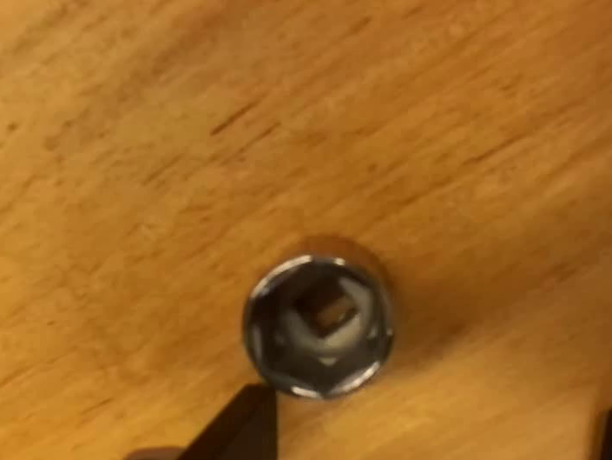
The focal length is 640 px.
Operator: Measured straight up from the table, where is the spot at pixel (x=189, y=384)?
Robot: 0.0 centimetres
